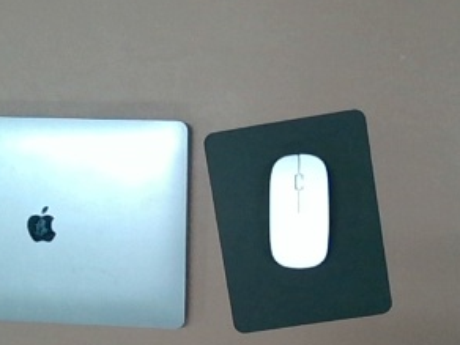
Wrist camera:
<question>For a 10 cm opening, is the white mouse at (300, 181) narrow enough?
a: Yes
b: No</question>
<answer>a: Yes</answer>
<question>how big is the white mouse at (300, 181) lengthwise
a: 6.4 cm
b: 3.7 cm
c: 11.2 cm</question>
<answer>c: 11.2 cm</answer>
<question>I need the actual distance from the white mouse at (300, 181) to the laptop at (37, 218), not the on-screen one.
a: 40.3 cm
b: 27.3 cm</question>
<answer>b: 27.3 cm</answer>
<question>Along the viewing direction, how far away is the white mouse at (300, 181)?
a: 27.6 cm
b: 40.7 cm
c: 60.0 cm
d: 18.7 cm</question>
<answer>c: 60.0 cm</answer>
